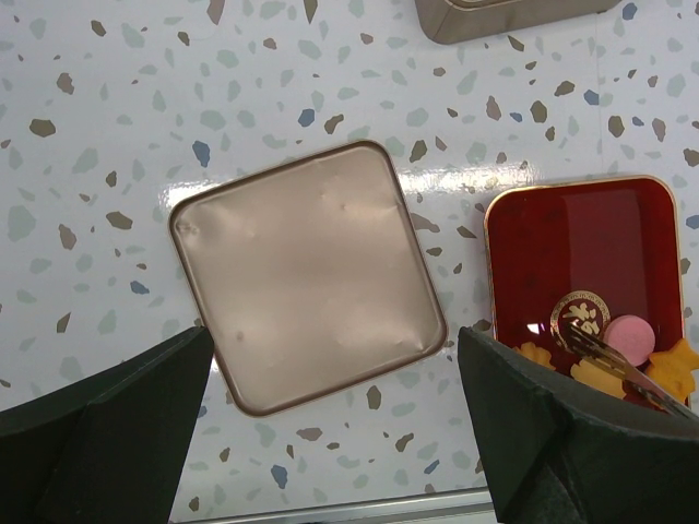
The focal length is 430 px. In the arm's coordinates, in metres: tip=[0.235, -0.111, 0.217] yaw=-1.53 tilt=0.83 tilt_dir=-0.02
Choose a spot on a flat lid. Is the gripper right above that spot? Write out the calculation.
Flat lid: at (307, 278)
Going straight down, the gripper lands at: (327, 291)
Offset right in the picture ≈ -0.017 m
Offset up in the picture ≈ 0.011 m
Picture right, in the arm's axes = (cos(yaw), sin(yaw)) = (cos(-1.53), sin(-1.53)) = (0.041, -0.999)
Picture up, in the arm's axes = (-sin(yaw), cos(yaw)) = (0.999, 0.041)
Move = offset right · picture right + offset up · picture up = -0.017 · (0.041, -0.999) + 0.011 · (0.999, 0.041) = (0.010, 0.017) m
Goal = tip + move = (0.235, -0.111) + (0.010, 0.017) = (0.245, -0.094) m
Length of the move = √(0.010² + 0.017²) = 0.01972 m
Lined up (within 0.02 m)? 0.01972 < 0.02, so yes
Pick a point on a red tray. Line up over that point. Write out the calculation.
Red tray: at (590, 241)
Going straight down, the gripper lands at: (327, 291)
Offset right in the picture ≈ 0.227 m
Offset up in the picture ≈ 0.043 m
Picture right, in the arm's axes = (cos(yaw), sin(yaw)) = (cos(-1.53), sin(-1.53)) = (0.041, -0.999)
Picture up, in the arm's axes = (-sin(yaw), cos(yaw)) = (0.999, 0.041)
Move = offset right · picture right + offset up · picture up = 0.227 · (0.041, -0.999) + 0.043 · (0.999, 0.041) = (0.052, -0.225) m
Goal = tip + move = (0.235, -0.111) + (0.052, -0.225) = (0.287, -0.336) m
Length of the move = √(0.052² + (-0.225)²) = 0.231 m
Lined up already (within 0.02 m)? 0.231 ≥ 0.02, so no
